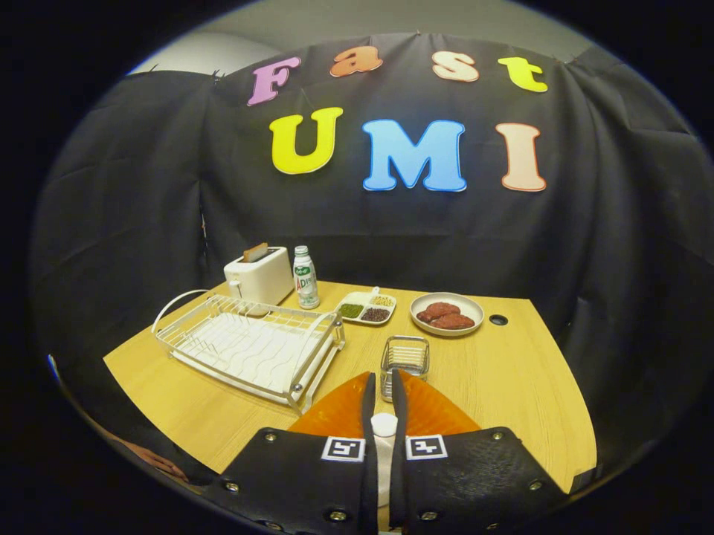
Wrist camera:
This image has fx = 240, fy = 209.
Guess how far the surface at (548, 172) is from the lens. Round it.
about 59 centimetres
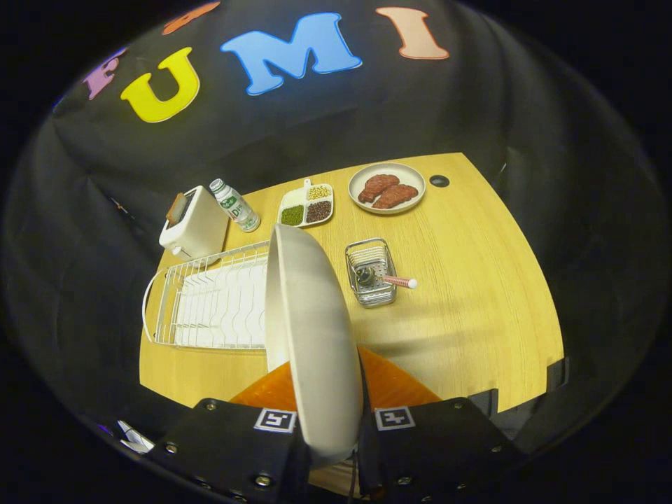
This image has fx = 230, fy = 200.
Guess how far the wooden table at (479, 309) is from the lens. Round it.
about 35 centimetres
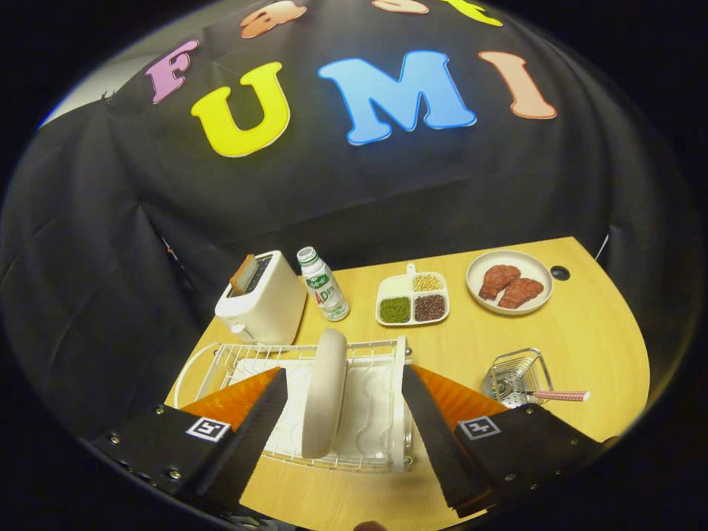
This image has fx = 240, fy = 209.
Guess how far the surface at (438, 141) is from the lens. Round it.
about 51 centimetres
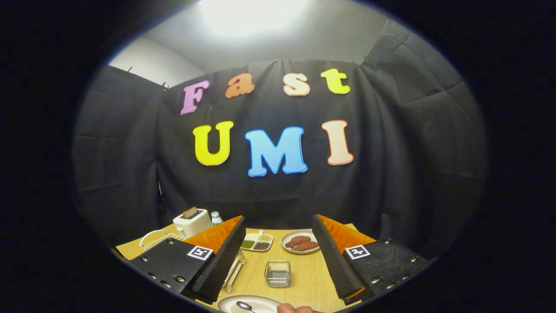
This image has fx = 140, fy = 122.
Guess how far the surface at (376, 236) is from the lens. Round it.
about 68 centimetres
